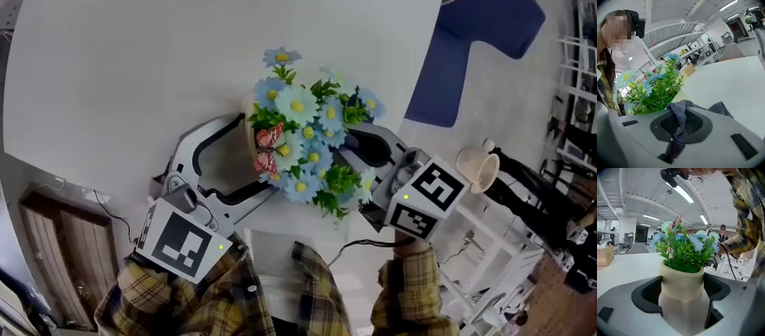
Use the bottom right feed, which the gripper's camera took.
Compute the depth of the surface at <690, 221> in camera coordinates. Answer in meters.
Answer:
3.976m
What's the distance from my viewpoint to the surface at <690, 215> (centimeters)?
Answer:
295.5cm
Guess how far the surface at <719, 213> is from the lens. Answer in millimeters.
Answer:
1888mm
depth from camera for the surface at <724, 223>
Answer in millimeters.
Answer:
2640mm
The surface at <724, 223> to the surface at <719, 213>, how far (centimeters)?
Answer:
131.7cm
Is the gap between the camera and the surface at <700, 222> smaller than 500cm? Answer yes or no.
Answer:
yes
